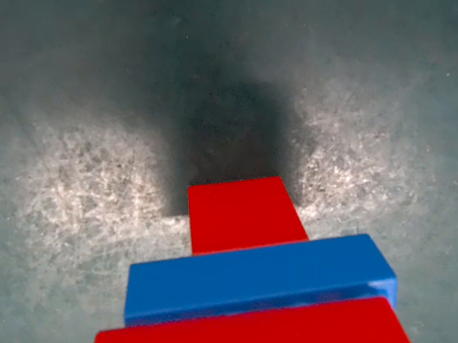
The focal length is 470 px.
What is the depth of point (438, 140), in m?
0.157
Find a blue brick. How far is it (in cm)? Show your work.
Pixel: (302, 273)
Opposite edges: (128, 288), (392, 270)
Span in the image = sqrt((392 - 128)**2 + (288 - 270)**2) = 265 px
True span ~ 5.7 cm
Distance from the camera = focal length * true span / span in the image = 470 * 5.7 / 265 = 10.1 cm
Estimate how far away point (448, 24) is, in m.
0.144
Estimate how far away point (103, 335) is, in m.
0.089
